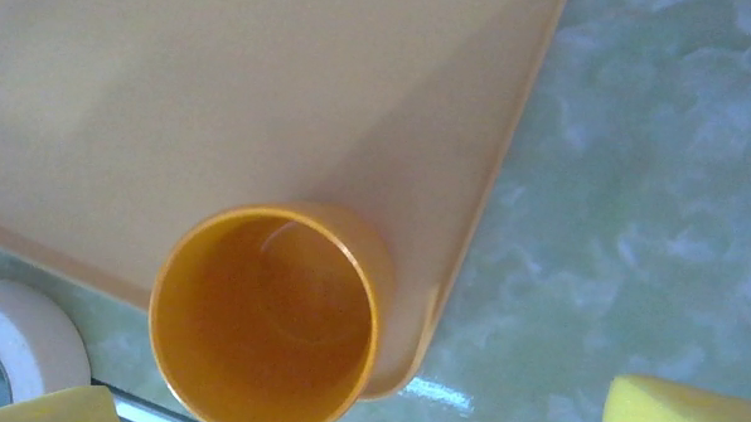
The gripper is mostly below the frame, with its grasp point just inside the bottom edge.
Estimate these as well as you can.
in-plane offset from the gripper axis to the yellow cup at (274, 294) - Left 4.2 centimeters / down 7.5 centimeters
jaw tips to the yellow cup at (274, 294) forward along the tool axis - 14.7 centimeters
